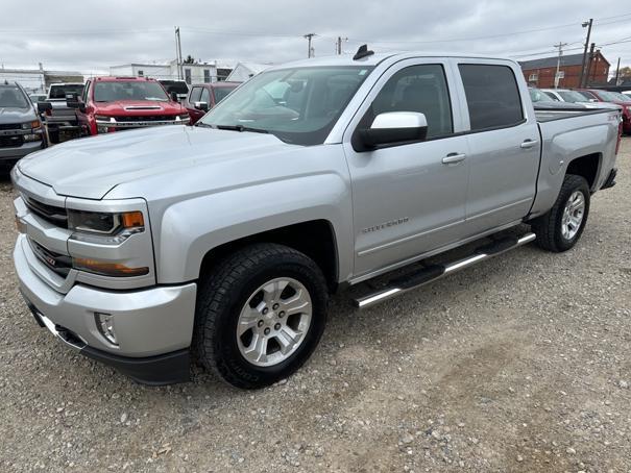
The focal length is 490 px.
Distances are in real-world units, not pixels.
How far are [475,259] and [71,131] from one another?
11.3m

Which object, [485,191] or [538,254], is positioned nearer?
[485,191]

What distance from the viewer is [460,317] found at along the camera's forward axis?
3.71 m

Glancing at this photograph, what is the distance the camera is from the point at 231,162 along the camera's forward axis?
2.46 metres

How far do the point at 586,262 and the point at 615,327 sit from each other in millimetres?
1434

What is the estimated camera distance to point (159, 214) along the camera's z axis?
7.09ft

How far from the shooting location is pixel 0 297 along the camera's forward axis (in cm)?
393

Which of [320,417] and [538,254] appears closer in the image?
[320,417]

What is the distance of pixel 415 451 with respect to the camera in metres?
2.36

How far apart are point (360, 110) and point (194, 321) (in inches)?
61.1

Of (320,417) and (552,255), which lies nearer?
(320,417)

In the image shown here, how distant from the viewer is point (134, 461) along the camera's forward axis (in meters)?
2.30

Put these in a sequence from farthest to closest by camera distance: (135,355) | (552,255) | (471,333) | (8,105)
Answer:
(8,105), (552,255), (471,333), (135,355)

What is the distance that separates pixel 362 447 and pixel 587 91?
778 inches

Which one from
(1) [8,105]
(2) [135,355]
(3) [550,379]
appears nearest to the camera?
(2) [135,355]

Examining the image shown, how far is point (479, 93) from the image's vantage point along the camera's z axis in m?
3.75

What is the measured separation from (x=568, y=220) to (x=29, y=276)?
15.6 ft

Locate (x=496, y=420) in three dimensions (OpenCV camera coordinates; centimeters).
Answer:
(96, 98, 257)

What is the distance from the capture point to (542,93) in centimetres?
1590

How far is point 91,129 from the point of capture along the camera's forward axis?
32.0 ft

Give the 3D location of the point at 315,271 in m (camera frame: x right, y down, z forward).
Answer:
(0.00, 0.20, 2.77)

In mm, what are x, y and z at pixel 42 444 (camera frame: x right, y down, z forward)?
(-1352, 1030, 2398)

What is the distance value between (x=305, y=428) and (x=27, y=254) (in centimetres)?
189
